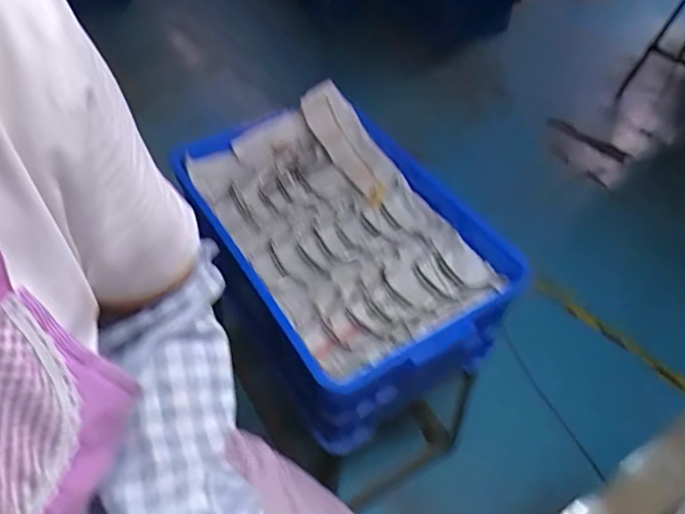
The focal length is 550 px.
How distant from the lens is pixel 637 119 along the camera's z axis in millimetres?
2076

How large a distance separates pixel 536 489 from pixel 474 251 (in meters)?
0.855

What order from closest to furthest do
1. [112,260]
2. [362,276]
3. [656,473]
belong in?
[112,260] → [656,473] → [362,276]

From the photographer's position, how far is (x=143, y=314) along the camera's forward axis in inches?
14.58

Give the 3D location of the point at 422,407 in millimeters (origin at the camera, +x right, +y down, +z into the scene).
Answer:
(184, 346, 1258)

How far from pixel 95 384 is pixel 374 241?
627 millimetres

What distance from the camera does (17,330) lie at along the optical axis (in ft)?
0.728

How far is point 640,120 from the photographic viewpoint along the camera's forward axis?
206.7 cm

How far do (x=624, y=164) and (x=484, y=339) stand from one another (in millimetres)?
1349

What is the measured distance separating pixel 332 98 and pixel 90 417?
2.625 feet

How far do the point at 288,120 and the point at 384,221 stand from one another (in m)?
0.257

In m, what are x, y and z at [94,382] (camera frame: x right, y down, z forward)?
(-0.113, 0.057, 0.249)

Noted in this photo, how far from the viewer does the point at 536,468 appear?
1.377 m

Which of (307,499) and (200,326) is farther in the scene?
(307,499)

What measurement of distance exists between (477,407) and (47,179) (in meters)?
1.392

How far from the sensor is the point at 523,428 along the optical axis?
1404mm

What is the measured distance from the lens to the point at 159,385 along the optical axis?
1.200 ft

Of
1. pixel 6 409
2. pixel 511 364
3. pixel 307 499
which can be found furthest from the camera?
pixel 511 364

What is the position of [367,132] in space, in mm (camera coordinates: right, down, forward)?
(43, -217, 950)

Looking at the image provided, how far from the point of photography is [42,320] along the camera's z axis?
0.765ft

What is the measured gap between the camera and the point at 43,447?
9.25 inches

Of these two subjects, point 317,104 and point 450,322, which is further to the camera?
point 317,104

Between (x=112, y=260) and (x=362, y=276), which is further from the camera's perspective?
(x=362, y=276)
